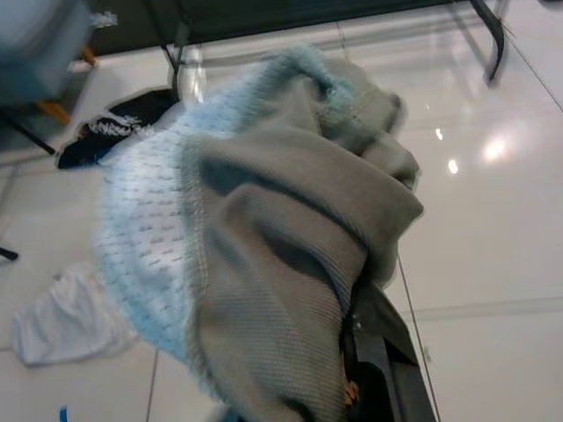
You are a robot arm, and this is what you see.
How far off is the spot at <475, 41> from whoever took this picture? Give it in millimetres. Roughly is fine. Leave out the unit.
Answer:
1150
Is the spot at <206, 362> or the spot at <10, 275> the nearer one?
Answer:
spot at <206, 362>
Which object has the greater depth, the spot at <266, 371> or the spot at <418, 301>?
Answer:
spot at <418, 301>
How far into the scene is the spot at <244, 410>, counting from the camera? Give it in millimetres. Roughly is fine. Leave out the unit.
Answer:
66
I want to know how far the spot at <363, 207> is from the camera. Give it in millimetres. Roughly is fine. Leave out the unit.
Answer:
84
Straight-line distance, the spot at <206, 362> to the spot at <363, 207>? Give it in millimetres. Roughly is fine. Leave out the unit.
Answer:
54
